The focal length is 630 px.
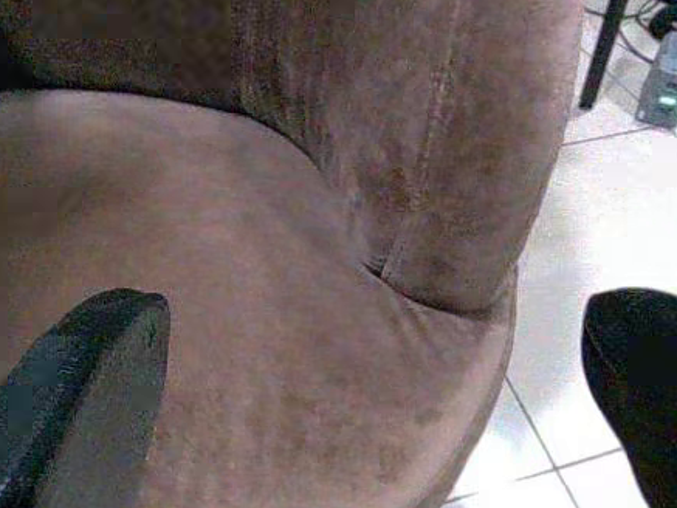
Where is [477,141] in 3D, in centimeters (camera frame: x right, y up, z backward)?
(8.3, 6.7, -37.9)

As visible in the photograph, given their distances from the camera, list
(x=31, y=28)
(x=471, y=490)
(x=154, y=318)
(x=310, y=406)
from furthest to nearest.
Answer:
(x=471, y=490), (x=31, y=28), (x=310, y=406), (x=154, y=318)

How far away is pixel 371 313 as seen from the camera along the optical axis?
1.592ft

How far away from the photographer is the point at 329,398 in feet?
1.417

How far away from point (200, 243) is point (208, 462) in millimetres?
181

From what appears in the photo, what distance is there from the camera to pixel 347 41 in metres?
0.449

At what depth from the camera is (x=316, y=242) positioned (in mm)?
529

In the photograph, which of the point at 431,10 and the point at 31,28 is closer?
the point at 431,10

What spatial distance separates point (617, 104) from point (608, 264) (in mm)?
451

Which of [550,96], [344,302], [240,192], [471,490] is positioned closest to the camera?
[550,96]

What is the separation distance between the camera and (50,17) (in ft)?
2.072

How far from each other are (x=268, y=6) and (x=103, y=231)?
0.789ft

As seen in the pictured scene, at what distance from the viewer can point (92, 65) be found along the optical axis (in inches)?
26.02

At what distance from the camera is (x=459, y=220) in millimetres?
411

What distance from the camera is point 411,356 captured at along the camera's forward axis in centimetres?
46.8

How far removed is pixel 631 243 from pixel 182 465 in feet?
2.944

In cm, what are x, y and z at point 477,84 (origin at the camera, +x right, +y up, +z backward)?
(8.1, 9.8, -37.0)

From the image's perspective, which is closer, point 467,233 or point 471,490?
point 467,233

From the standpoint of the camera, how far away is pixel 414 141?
1.310ft

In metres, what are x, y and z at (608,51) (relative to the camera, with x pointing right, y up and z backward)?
(0.514, 0.386, -1.219)

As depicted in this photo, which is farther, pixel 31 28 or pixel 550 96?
pixel 31 28

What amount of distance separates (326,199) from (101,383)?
1.654 feet

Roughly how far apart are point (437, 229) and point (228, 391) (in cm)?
17.5
